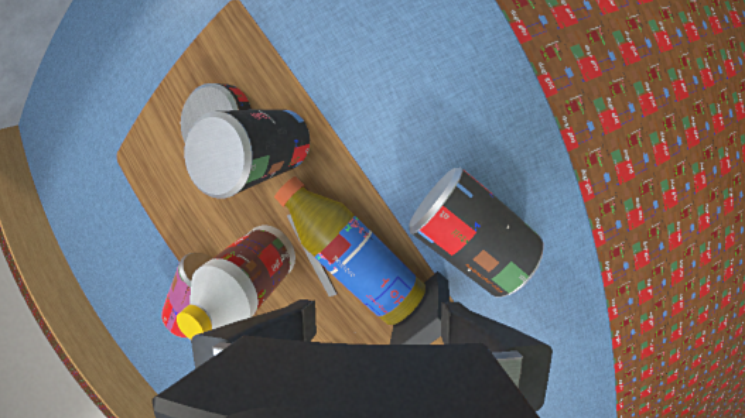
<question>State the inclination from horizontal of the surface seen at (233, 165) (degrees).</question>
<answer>0</answer>
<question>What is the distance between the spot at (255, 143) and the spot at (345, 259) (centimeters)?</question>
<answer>13</answer>
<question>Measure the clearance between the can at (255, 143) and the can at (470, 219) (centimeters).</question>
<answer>12</answer>
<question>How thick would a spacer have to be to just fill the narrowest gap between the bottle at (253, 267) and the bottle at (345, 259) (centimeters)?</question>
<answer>3</answer>
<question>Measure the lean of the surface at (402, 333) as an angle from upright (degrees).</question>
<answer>1</answer>
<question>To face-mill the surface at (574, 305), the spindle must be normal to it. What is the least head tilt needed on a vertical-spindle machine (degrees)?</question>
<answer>0</answer>
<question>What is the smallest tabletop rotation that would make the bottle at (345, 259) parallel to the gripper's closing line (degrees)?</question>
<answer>46</answer>
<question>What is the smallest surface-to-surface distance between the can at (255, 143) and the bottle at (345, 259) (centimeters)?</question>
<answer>1</answer>
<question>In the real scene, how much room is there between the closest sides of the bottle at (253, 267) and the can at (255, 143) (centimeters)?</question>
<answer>7</answer>
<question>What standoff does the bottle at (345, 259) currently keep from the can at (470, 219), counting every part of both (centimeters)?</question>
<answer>3</answer>
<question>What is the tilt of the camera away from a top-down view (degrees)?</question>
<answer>20</answer>
